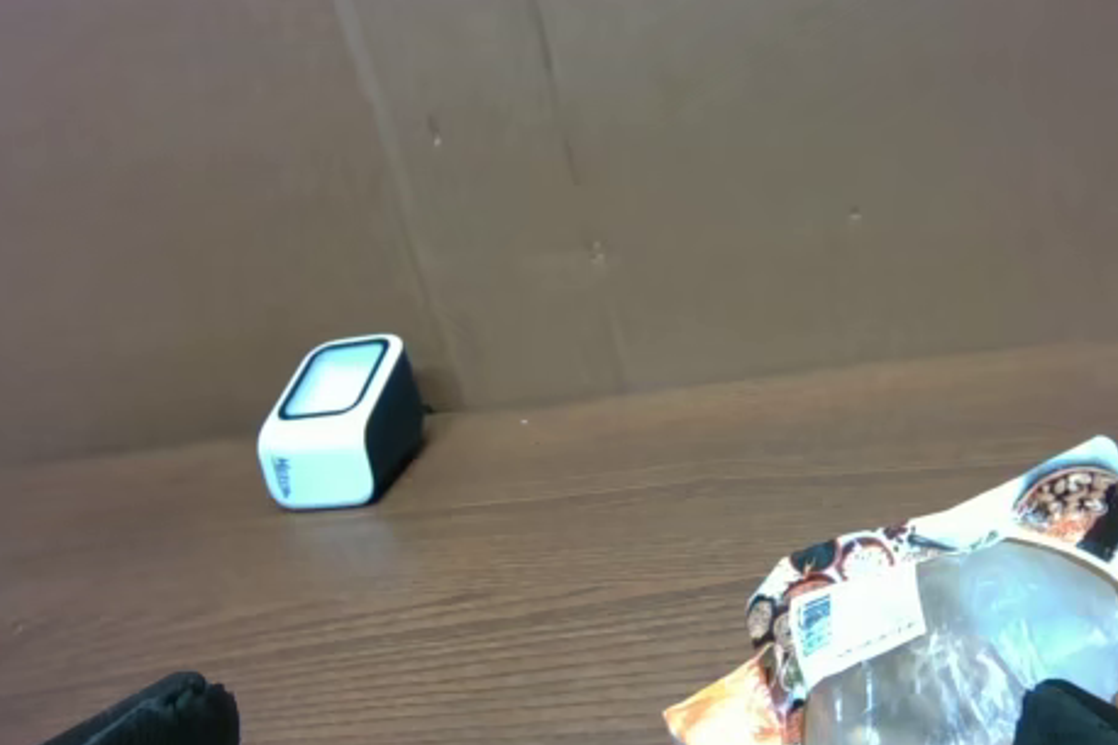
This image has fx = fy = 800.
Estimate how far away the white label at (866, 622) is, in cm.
28.1
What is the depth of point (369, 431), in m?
0.553
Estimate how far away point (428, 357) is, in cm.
67.9
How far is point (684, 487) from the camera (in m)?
0.498
